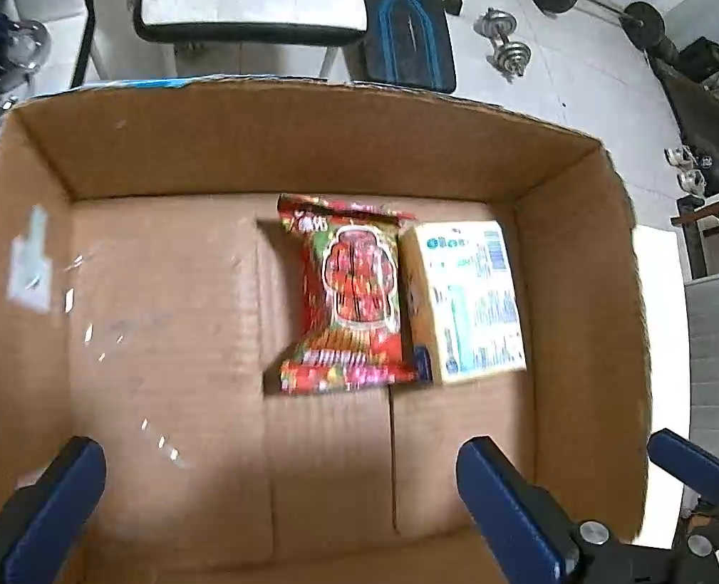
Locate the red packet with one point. [347, 296]
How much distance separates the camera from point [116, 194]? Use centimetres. Around 23.4 cm.
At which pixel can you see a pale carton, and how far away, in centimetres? [464, 302], 24.7 cm
